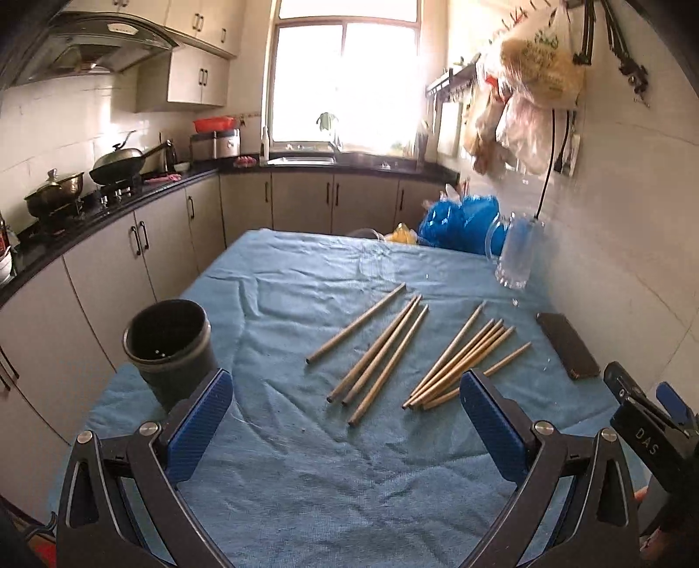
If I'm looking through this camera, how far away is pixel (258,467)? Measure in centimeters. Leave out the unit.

18.6

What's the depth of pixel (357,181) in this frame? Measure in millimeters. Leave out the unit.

1407

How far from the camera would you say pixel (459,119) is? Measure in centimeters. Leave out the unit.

120.8

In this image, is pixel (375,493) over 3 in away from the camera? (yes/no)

yes

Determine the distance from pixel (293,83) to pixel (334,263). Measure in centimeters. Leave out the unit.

193.6

